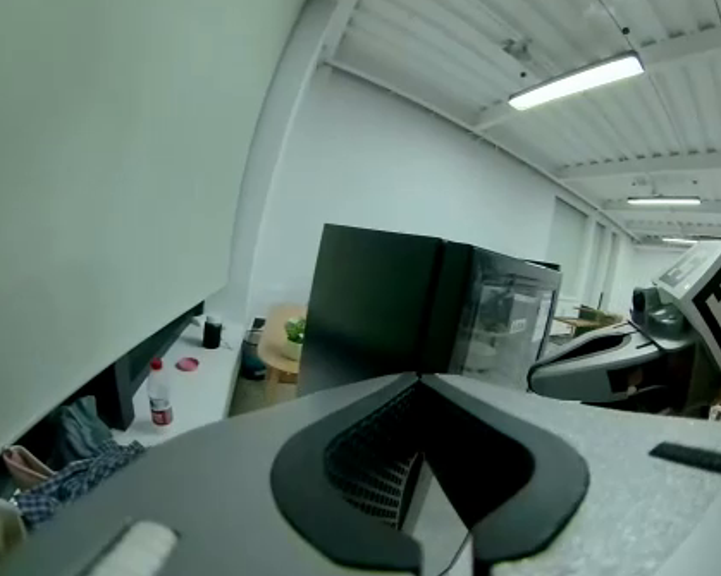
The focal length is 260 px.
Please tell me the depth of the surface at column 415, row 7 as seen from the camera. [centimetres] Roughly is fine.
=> Around 130 cm.
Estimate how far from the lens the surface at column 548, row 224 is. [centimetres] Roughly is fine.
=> 347 cm or so.
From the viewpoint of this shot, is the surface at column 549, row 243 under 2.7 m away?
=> no
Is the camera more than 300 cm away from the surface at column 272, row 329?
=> no
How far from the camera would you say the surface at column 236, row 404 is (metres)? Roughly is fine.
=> Maybe 1.42 m.
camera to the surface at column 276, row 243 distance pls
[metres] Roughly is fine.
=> 2.48 m or so.
